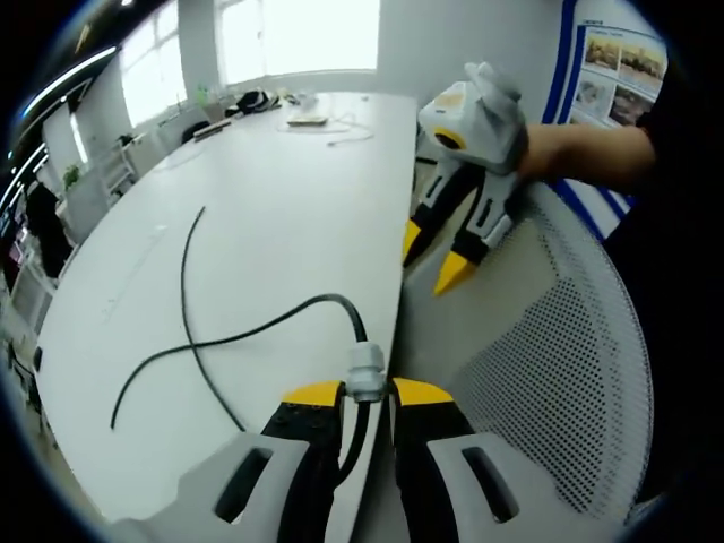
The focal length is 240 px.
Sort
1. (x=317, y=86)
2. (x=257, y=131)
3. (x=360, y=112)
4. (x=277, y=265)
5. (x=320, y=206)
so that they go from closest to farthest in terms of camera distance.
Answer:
(x=277, y=265) → (x=320, y=206) → (x=257, y=131) → (x=360, y=112) → (x=317, y=86)

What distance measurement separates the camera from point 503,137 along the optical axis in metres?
0.132

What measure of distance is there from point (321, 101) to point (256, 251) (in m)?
1.288

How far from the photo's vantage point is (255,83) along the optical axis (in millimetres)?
1631

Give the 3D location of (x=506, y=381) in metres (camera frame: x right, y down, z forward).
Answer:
(0.116, 0.090, 0.159)

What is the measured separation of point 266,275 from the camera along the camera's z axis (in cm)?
36.0

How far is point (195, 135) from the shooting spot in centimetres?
87.3

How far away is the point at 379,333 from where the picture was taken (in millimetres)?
307

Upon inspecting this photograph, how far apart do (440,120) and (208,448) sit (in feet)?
1.383

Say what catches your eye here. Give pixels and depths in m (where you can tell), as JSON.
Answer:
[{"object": "table", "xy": [294, 191], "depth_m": 0.506}, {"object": "cable gland", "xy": [365, 372]}]

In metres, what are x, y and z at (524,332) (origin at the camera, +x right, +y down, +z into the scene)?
(0.129, 0.048, 0.160)

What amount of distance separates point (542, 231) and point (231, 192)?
0.627 meters

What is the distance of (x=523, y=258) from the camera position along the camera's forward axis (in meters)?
0.180

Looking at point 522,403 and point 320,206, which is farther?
point 320,206

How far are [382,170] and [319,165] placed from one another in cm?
16.9

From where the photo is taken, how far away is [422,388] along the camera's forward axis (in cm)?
9.4

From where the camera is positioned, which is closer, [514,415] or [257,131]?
[514,415]

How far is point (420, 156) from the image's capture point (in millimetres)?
2112
